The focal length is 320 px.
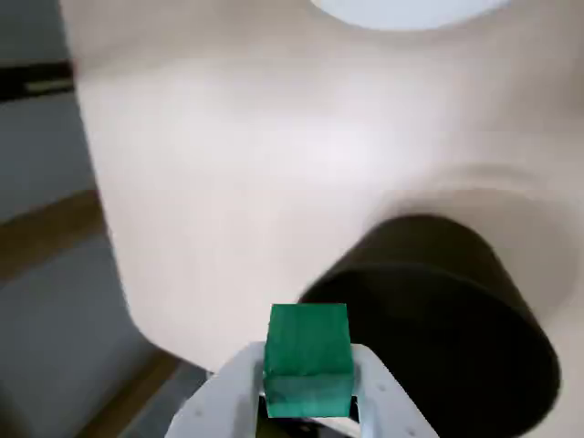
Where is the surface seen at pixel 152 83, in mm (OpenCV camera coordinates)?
(-108, -149, 303)

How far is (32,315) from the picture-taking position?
0.622 m

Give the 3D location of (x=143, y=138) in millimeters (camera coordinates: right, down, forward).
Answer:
(-132, -109, 341)

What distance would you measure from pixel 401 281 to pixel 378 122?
127 mm

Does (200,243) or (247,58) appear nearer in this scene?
(247,58)

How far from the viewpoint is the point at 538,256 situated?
0.705 feet

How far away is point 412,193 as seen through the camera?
231 mm

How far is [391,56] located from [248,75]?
10.6 centimetres

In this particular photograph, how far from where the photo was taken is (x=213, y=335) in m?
0.454

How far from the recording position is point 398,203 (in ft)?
0.784

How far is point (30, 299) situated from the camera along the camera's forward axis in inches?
24.16

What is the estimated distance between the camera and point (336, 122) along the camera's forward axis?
0.763ft

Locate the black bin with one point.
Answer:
(438, 311)

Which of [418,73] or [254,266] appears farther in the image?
[254,266]

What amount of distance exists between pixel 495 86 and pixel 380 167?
0.078 meters

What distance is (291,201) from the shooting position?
0.930 ft

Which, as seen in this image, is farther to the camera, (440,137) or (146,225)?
(146,225)

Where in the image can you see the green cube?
(309,360)

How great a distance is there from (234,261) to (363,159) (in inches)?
7.36
